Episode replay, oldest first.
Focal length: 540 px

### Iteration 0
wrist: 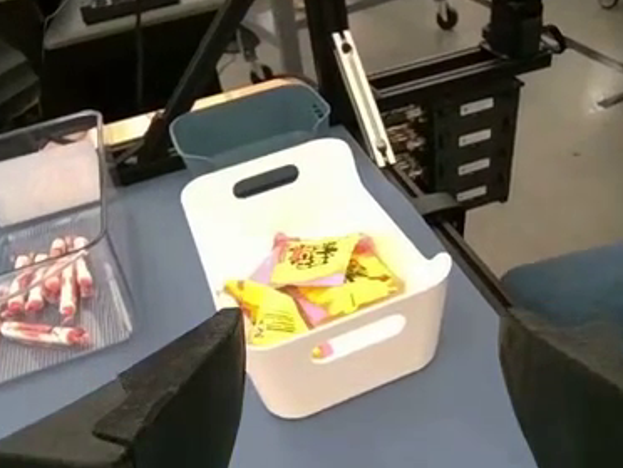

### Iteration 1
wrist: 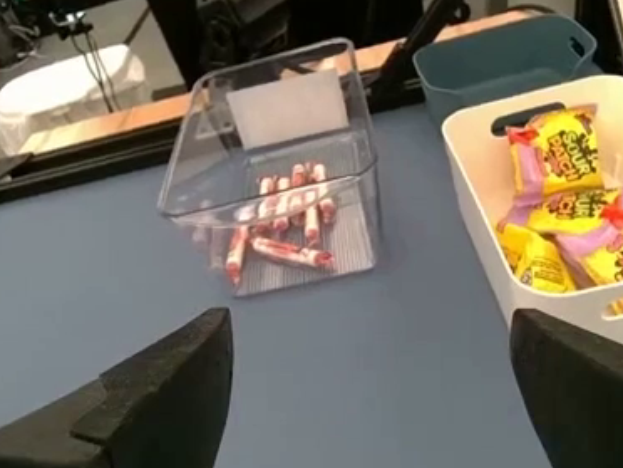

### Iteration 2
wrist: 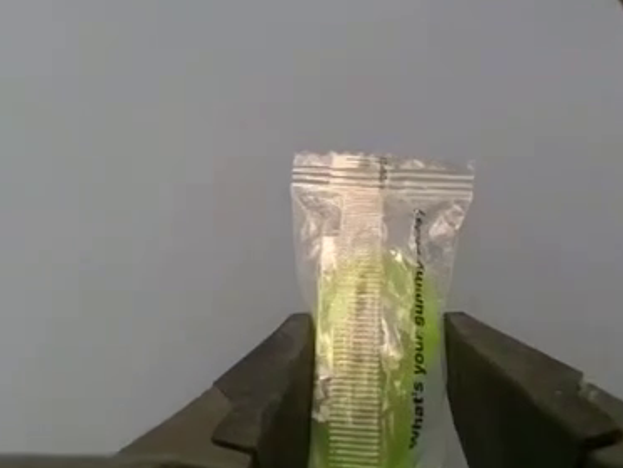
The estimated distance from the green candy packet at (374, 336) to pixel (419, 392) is 1.3 cm.
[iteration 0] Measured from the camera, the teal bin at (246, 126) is 59.4 cm away.
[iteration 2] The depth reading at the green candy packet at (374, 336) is 9.8 cm.
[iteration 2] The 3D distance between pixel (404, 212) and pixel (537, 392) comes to 4.7 cm.
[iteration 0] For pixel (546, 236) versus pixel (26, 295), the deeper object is pixel (546, 236).
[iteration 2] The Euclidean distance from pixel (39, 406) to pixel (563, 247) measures 13.2 cm.
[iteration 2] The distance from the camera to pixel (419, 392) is 9.7 cm.
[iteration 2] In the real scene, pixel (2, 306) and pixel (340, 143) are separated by 9.7 cm, point to point.
